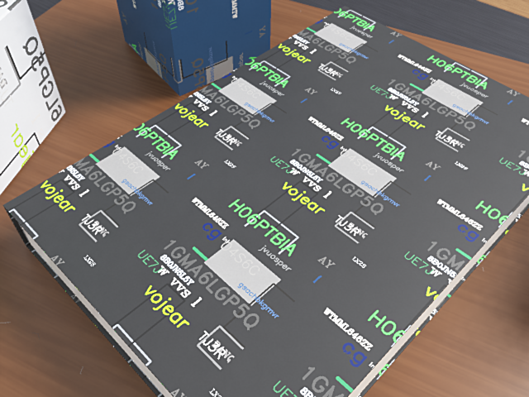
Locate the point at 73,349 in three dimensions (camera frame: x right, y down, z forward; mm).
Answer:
(-80, 63, 226)

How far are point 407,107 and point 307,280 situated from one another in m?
0.120

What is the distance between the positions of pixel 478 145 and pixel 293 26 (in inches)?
6.98

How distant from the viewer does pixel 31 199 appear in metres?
0.238

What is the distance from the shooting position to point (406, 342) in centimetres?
22.9

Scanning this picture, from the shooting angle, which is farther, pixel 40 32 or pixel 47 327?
pixel 40 32

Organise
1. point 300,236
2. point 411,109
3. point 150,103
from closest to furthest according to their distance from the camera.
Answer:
point 300,236, point 411,109, point 150,103

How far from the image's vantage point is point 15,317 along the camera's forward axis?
23.6 cm

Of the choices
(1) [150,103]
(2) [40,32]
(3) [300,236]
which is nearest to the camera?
(3) [300,236]

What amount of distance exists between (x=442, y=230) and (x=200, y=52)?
17.7 cm

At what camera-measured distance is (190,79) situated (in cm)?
32.9

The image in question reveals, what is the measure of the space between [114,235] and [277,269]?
2.75 inches

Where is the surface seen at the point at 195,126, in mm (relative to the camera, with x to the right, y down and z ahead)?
(-34, -36, 269)

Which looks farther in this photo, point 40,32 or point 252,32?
point 40,32

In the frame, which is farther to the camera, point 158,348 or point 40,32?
point 40,32

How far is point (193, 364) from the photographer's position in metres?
0.190

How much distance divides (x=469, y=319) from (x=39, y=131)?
242mm

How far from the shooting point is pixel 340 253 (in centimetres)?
22.1

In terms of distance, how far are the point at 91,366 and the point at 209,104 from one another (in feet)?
0.454

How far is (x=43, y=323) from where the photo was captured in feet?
0.767

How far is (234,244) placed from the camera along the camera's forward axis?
0.223 meters

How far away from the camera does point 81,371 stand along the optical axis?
0.220 m

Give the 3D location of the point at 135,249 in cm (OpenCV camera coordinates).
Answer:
(-5.3, 2.1, 22.1)
